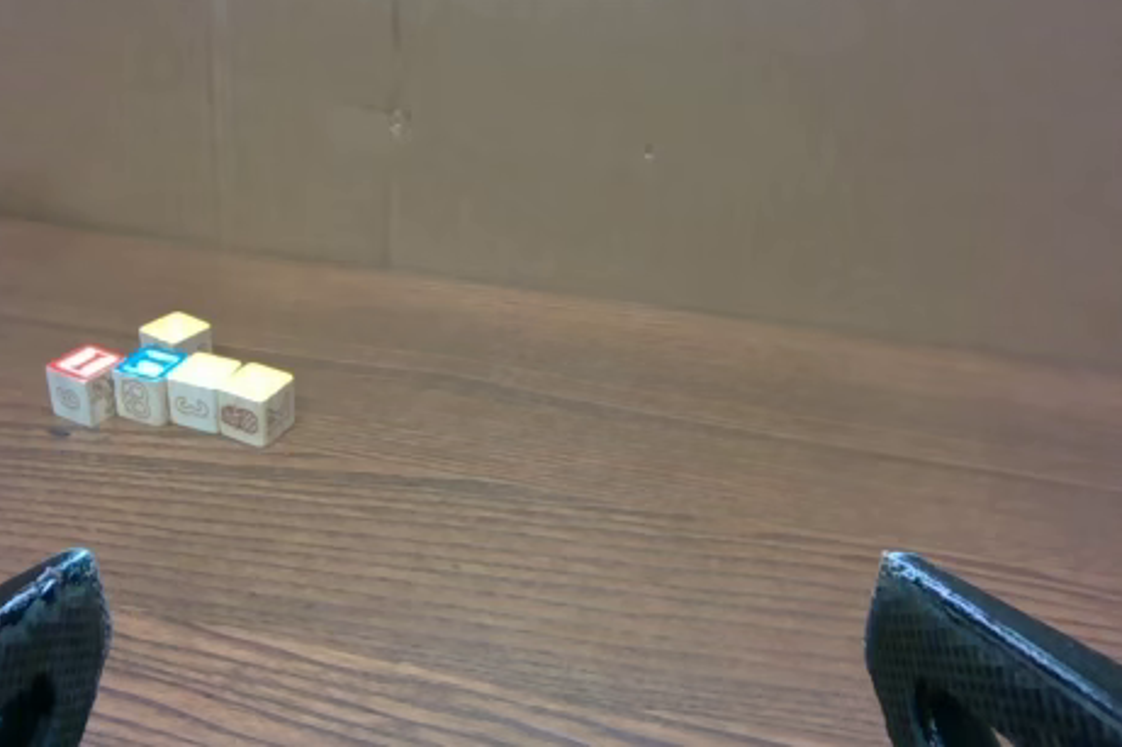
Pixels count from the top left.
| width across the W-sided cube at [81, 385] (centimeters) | 3.3 |
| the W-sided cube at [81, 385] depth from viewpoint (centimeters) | 41.6 |
